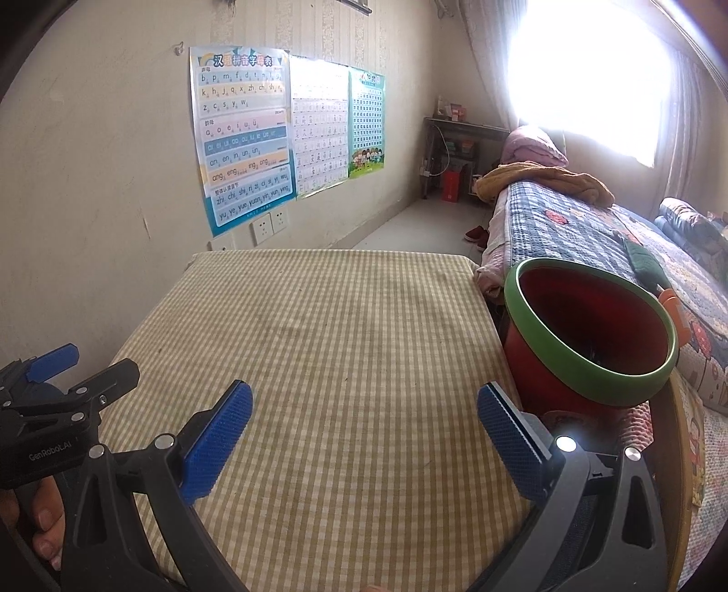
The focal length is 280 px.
What's the depth of pixel (306, 371) in this frame?
[A] 5 inches
[B] 7 inches
[C] 12 inches
C
Pixel (381, 138) closer than pixel (330, 338)?
[A] Yes
[B] No
B
Work out whether pixel (395, 450) or pixel (488, 83) is the more distant one.
[A] pixel (488, 83)
[B] pixel (395, 450)
A
Please estimate how far pixel (381, 138) lies from pixel (306, 371).
[A] 14 inches
[B] 29 inches
[C] 61 inches
C
